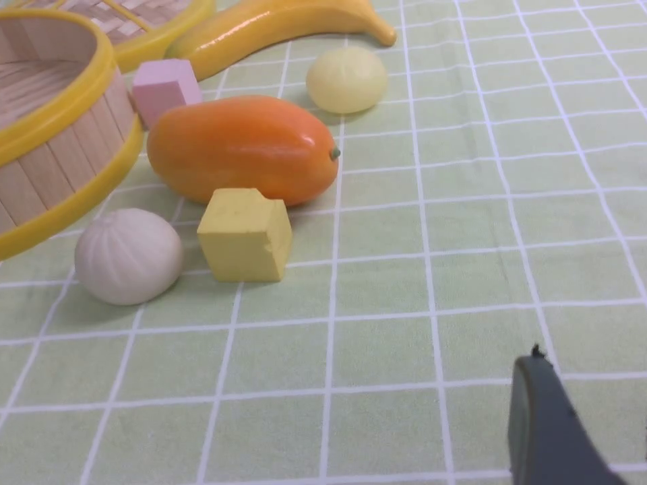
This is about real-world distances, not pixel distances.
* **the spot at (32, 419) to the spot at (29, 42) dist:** 0.318 metres.
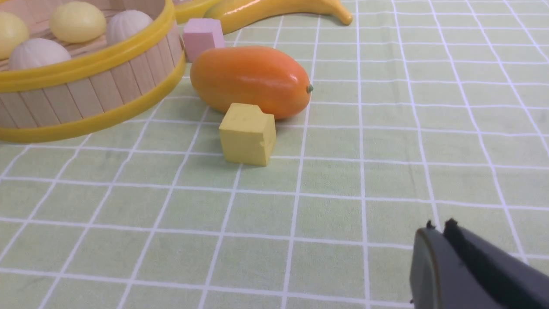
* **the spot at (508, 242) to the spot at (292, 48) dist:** 0.292 metres.
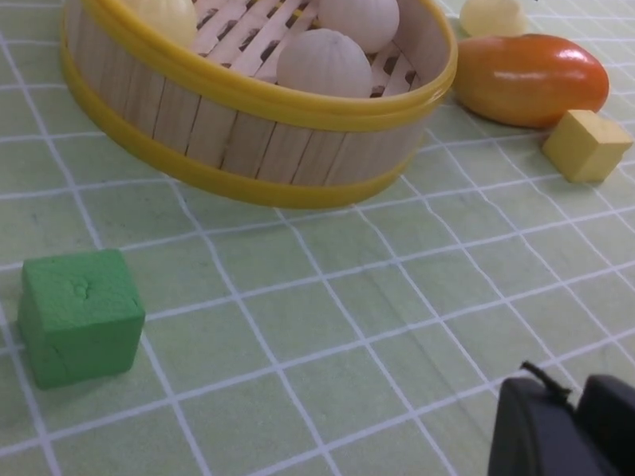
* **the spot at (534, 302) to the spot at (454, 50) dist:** 0.155 metres.
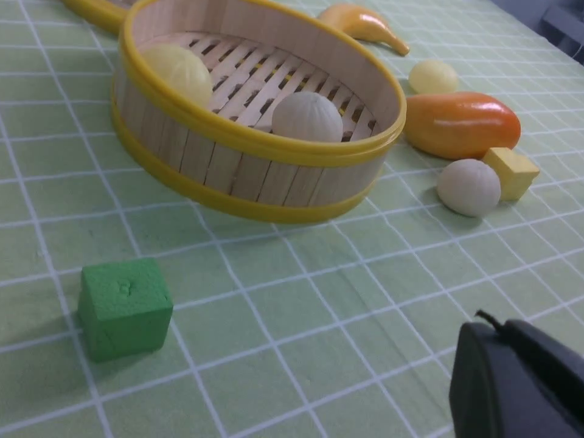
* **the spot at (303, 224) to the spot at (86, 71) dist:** 0.217 metres.
